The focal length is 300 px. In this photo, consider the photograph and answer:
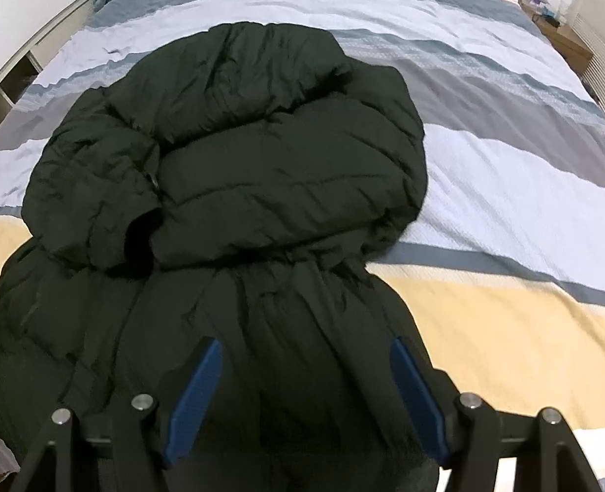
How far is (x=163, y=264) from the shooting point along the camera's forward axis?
228 mm

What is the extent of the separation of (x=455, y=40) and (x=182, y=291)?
0.640 meters

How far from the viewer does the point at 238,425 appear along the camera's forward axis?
0.183 m

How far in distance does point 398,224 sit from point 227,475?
0.806ft

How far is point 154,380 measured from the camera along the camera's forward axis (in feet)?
0.617

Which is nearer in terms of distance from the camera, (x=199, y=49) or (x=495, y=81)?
(x=199, y=49)

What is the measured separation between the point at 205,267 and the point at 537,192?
394 millimetres

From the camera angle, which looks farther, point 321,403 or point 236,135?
point 236,135

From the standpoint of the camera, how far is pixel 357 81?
0.294 m

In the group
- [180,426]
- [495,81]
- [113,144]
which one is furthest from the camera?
[495,81]

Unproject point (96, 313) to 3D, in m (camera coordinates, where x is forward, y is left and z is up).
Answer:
(0.213, 0.177, -0.055)

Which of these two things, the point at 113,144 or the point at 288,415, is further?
the point at 113,144

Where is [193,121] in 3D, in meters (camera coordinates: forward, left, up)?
(0.261, 0.105, 0.120)

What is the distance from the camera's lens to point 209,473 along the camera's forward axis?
0.163 meters

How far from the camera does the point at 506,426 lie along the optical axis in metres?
0.060

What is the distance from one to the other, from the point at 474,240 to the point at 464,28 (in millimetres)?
564

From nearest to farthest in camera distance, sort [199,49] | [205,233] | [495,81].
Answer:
[205,233] → [199,49] → [495,81]

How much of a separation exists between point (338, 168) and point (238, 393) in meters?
0.182

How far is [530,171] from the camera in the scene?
31.1 cm

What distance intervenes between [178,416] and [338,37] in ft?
1.909

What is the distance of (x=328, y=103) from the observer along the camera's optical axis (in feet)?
0.901

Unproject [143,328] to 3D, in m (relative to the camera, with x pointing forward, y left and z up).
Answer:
(0.204, 0.122, -0.062)

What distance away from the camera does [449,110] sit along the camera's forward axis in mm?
357
